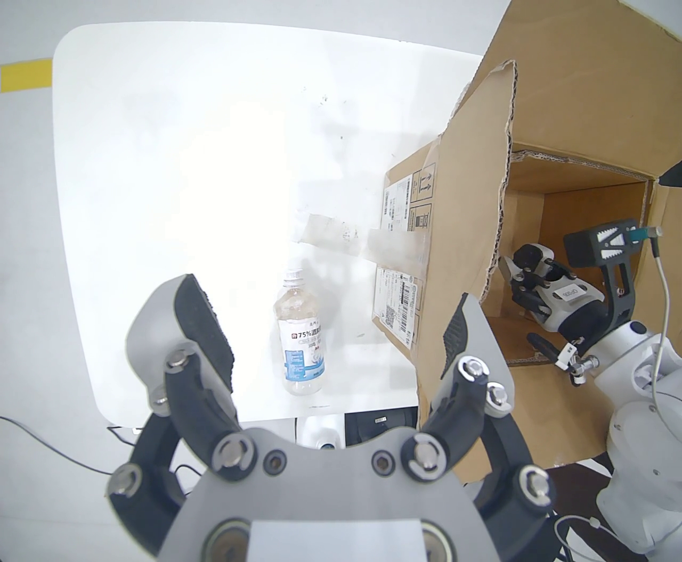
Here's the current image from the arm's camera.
1. What's the range from the camera to point (169, 172)? A rough figure will do.
13 inches
2. Can you tell me whether point (86, 416) or point (217, 209) is closer to the camera?
Point (217, 209)
3. Point (200, 168) is how far from the camera? A rough figure will do.
14 inches
4. I'd like to know which is nearer the camera: point (84, 512) or point (183, 123).
Point (183, 123)
5. What's the depth of point (322, 106) in this frame? A rough figure will do.
14 inches
